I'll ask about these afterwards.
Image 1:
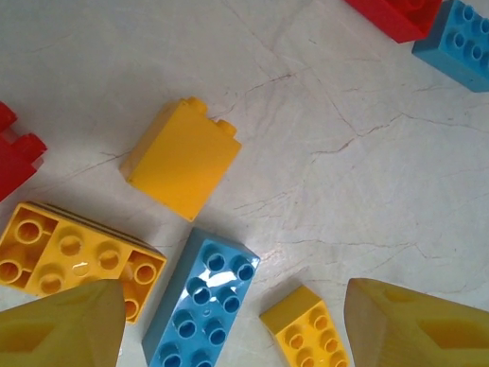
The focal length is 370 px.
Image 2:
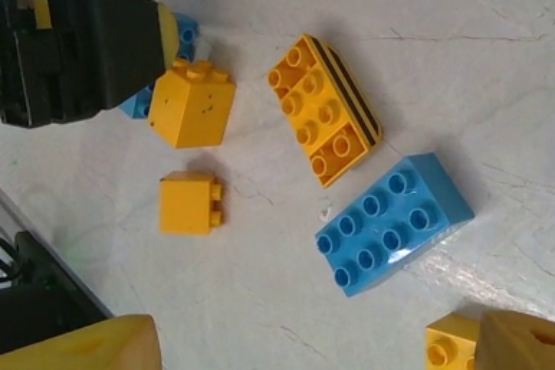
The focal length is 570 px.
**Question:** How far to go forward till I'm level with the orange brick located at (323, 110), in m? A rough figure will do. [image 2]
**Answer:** 0.16

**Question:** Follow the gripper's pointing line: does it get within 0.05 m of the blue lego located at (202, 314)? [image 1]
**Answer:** no

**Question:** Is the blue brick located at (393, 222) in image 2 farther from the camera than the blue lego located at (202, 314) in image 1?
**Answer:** yes

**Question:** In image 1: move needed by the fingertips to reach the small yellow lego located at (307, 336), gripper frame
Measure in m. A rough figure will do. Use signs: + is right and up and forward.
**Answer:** [+0.04, -0.10, +0.07]

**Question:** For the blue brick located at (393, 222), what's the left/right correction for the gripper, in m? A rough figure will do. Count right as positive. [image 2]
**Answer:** +0.03

